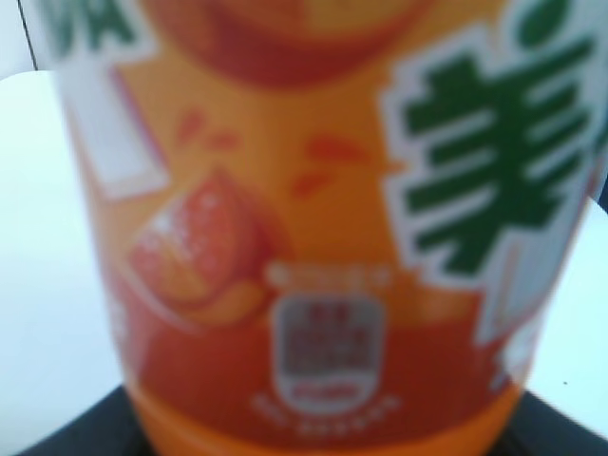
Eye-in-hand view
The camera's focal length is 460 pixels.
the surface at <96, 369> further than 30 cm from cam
No.
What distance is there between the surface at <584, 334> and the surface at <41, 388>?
22.5 cm.
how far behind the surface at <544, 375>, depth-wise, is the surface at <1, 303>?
3.0 cm.
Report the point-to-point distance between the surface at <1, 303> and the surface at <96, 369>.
6.1 cm.
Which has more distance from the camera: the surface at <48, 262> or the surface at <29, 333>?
The surface at <48, 262>.
